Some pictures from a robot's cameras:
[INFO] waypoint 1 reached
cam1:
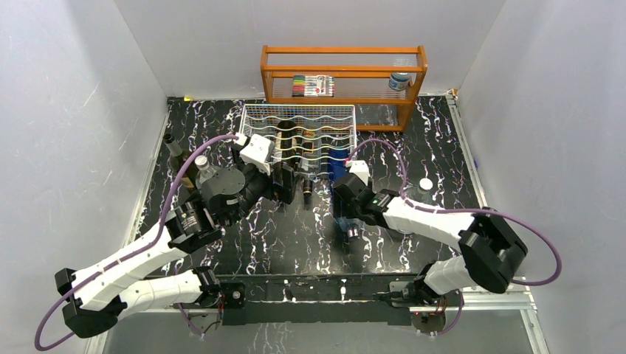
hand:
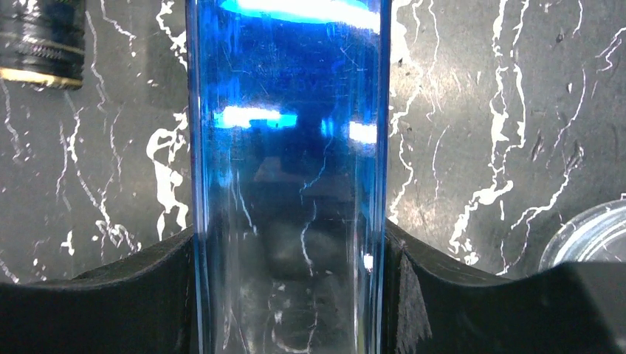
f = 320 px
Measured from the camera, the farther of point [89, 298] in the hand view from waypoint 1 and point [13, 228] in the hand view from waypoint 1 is point [13, 228] in the hand view from waypoint 1.
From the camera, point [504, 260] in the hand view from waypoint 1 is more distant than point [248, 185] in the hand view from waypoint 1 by 3.7 inches.
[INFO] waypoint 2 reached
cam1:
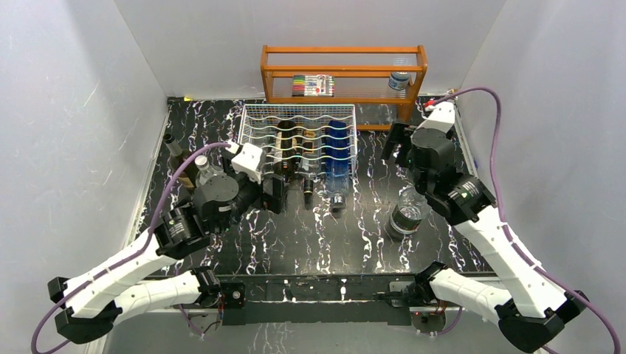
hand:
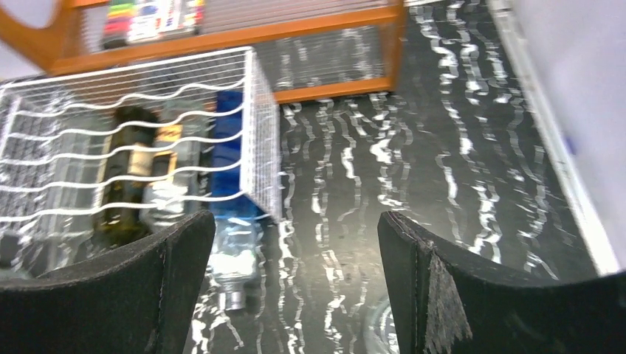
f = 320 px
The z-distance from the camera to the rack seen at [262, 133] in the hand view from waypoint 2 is 16.8 inches.
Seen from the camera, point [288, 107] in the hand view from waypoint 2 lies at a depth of 21.6 inches.
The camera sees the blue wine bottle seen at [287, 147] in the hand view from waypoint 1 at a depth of 3.7 inches.
